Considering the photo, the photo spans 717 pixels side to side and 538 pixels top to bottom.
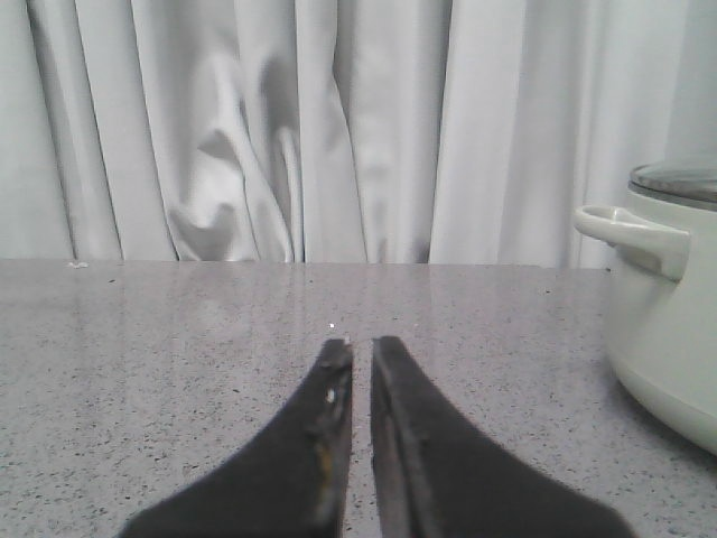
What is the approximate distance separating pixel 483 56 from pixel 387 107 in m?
0.122

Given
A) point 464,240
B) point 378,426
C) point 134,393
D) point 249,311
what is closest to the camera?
point 378,426

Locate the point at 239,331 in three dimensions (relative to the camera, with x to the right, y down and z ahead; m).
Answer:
(-0.102, 0.072, 0.470)

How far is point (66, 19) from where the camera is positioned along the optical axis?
61.1cm

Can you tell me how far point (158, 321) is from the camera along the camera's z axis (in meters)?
0.492

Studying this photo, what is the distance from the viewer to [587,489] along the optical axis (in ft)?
0.894

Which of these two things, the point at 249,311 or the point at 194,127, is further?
the point at 194,127

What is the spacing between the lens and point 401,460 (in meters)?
0.069

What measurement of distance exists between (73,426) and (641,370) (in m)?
0.325

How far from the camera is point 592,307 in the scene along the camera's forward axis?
1.736ft

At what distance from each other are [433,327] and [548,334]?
9.5cm

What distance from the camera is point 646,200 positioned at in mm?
307

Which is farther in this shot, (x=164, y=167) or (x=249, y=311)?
(x=164, y=167)

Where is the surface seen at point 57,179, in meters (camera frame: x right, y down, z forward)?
(-0.362, -0.080, 0.669)

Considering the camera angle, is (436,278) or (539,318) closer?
(539,318)

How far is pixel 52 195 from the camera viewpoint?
670 millimetres

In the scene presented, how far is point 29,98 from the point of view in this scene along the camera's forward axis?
634 mm

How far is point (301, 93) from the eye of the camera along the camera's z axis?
627 millimetres

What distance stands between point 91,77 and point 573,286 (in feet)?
1.900

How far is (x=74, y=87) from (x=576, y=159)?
58.3cm

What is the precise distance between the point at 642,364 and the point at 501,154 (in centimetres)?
37.0

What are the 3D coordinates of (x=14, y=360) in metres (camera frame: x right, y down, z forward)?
(-0.257, 0.085, 0.416)

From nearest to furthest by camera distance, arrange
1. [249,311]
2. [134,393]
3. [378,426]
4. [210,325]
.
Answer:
[378,426] → [134,393] → [210,325] → [249,311]
